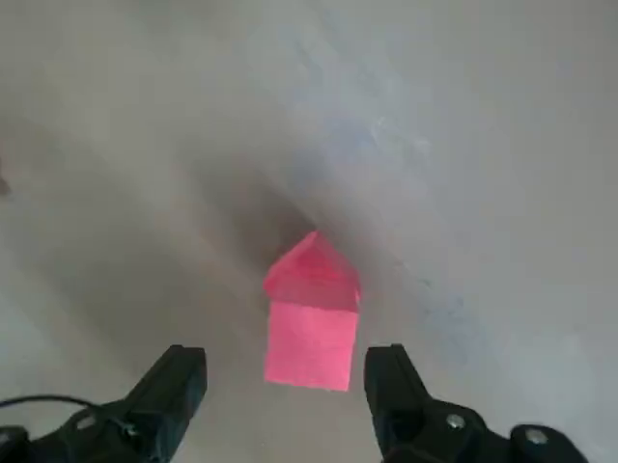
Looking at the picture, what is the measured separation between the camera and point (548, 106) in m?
0.323

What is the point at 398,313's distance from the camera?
1.219 feet

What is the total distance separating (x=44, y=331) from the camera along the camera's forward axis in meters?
0.394

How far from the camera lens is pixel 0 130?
35.0 centimetres

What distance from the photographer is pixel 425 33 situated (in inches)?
12.43

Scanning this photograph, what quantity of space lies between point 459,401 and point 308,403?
0.159 meters

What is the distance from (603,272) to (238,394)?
385 mm

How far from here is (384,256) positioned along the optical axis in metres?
0.360

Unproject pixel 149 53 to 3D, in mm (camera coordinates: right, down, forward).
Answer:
(-145, -162, 329)

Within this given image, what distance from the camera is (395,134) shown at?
335 millimetres

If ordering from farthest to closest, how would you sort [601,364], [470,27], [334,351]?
[601,364] > [470,27] > [334,351]

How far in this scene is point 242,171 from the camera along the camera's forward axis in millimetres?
348

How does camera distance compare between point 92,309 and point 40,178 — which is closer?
point 40,178

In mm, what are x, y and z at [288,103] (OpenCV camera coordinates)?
(-21, -118, 334)

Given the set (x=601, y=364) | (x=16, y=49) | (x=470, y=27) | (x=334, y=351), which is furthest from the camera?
(x=601, y=364)

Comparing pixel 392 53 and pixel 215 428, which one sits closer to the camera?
pixel 392 53

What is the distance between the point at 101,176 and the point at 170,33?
146 mm

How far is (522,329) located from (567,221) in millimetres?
113

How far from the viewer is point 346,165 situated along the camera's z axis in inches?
13.50

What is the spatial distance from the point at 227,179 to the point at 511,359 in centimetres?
33.5

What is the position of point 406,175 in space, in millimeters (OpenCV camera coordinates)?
(86, -56, 342)

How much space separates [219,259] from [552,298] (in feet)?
1.075
